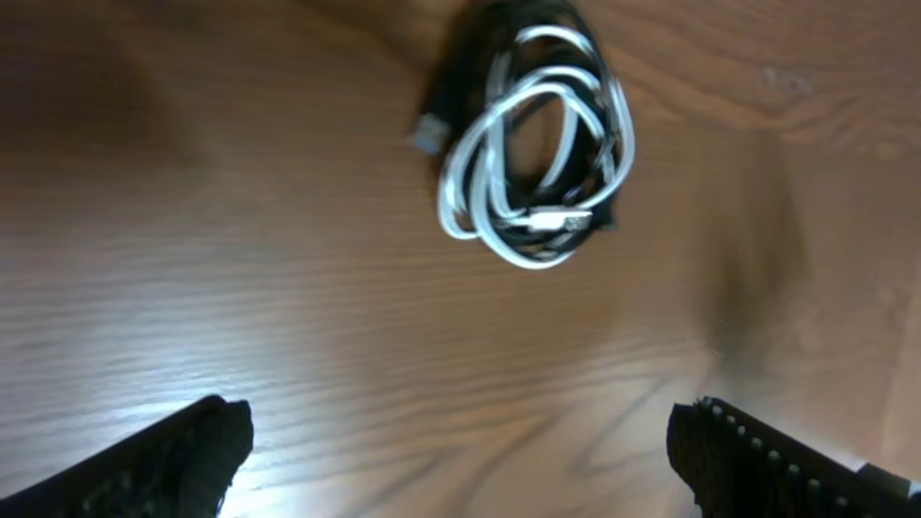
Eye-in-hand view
Seen from the wrist camera, the silvery plug at 429,135 is offset from the fingertips by 14 mm left.
By my estimate, the silvery plug at 429,135 is 196 mm from the camera.
To bring the jaws onto the silvery plug at 429,135 vertically in the wrist view, the gripper should travel 32 mm up.
